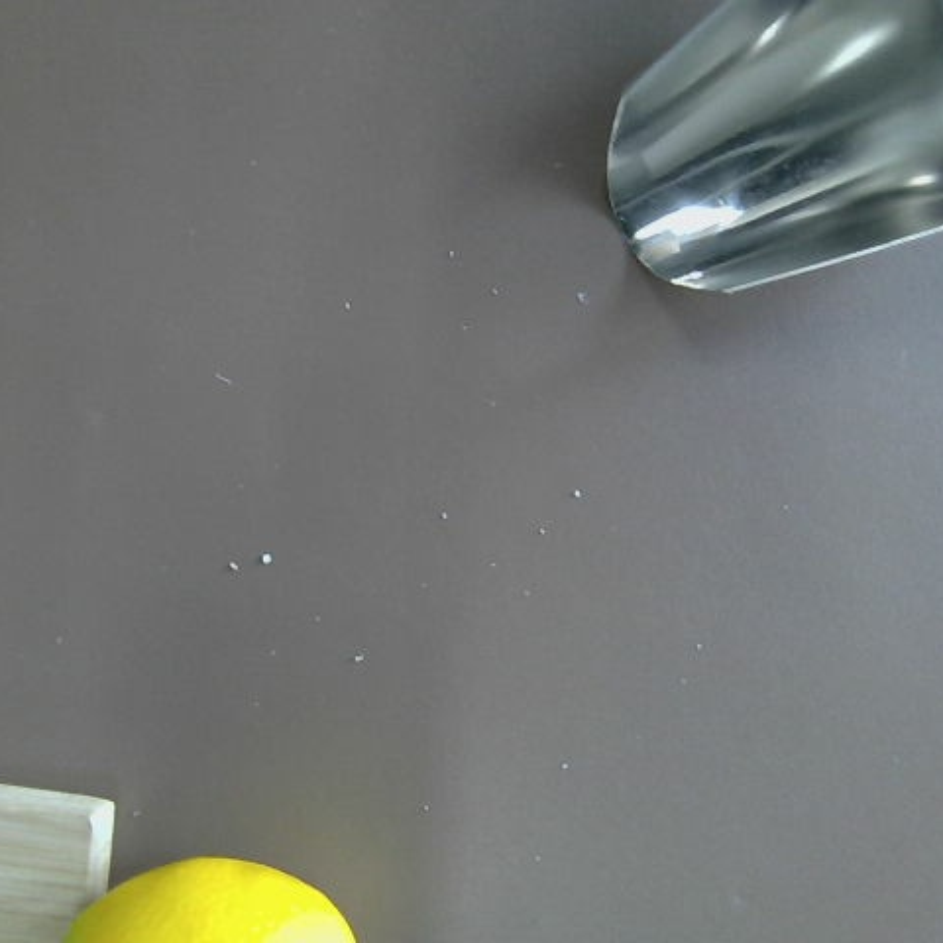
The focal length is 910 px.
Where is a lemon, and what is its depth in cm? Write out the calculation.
Position in the image: (213, 902)
Endpoints: (99, 899), (331, 899)
Span in pixels = 331 - 99 = 232 px
Real span: about 6.8 cm
Depth = focal length * real span / span in pixels = 910 * 6.8 / 232 = 26.7 cm
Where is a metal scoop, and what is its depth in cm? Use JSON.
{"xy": [845, 128], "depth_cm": 27.0}
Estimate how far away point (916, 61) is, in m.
0.265
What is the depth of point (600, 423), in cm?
29.3
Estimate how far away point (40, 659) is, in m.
0.305
